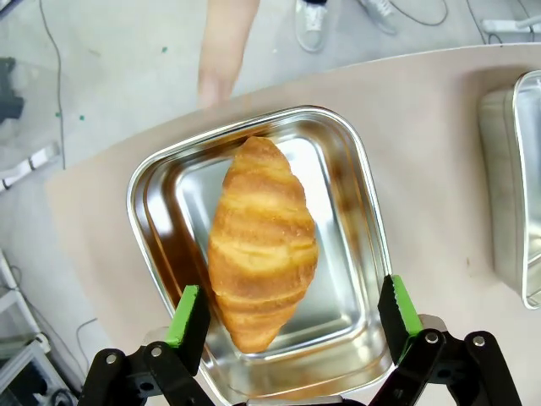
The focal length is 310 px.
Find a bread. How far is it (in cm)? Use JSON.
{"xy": [262, 254], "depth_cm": 16.4}
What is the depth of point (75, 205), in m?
0.205
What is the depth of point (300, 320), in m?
0.226
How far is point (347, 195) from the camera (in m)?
0.195
